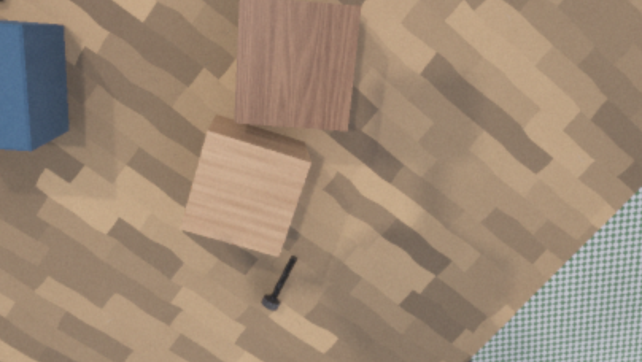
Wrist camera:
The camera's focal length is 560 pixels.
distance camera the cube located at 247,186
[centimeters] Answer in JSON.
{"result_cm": 29.3}
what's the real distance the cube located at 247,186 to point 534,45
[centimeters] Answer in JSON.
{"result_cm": 19.0}
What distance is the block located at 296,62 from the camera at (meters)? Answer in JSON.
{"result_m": 0.292}
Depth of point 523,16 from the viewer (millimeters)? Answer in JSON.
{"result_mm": 340}
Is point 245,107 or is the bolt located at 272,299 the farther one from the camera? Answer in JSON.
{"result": "bolt located at 272,299"}
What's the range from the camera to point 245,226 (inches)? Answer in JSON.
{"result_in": 11.8}
